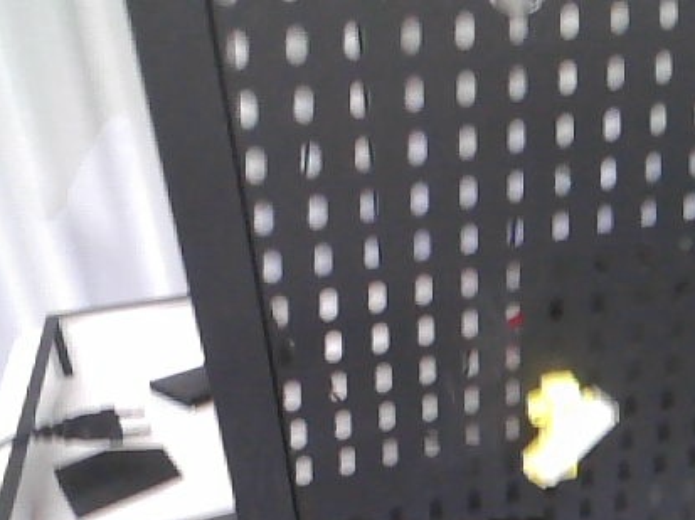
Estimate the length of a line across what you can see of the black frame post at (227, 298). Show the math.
Actual size ~ 2.0 cm
Endpoints: (194, 306), (260, 292)
Size in pixels = sqrt((260 - 194)**2 + (306 - 292)**2) = 67 px
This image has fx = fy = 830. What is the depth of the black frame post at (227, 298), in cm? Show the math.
Distance = focal length * actual size / size in pixels = 830 * 2.0 / 67 = 24.8 cm
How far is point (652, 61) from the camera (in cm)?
25.4
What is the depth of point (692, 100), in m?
0.263
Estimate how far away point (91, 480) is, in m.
0.530
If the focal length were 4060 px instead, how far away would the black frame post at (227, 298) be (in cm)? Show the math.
Distance = focal length * actual size / size in pixels = 4060 * 2.0 / 67 = 121.2 cm
